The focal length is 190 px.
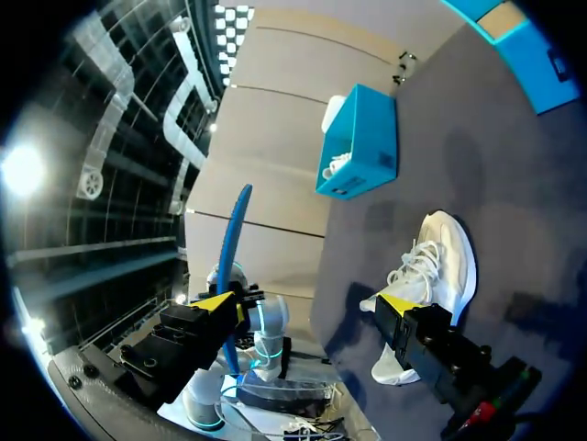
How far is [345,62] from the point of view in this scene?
151.4 centimetres

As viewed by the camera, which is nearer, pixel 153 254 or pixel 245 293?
pixel 245 293

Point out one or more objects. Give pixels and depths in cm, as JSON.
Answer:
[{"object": "shoe", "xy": [426, 277], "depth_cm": 21.0}]

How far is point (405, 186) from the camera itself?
425 mm

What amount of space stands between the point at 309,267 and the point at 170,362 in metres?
1.899

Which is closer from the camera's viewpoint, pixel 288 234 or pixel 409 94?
pixel 409 94

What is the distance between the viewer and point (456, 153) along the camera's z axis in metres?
0.266

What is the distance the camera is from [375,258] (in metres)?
0.511

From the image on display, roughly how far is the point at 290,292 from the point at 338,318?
4.842 feet

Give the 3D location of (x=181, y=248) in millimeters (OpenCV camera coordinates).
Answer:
(-4417, 795, 5765)

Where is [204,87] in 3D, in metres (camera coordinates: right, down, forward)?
(-3.257, -4.398, 4.340)

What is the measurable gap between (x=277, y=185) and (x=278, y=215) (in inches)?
12.42

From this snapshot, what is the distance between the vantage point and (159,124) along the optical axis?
3.512 meters

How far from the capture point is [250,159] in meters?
1.829

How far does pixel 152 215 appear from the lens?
4556mm

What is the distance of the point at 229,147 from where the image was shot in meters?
1.759

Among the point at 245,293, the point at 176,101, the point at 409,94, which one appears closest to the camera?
the point at 245,293

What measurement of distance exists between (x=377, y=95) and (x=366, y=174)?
0.279 meters
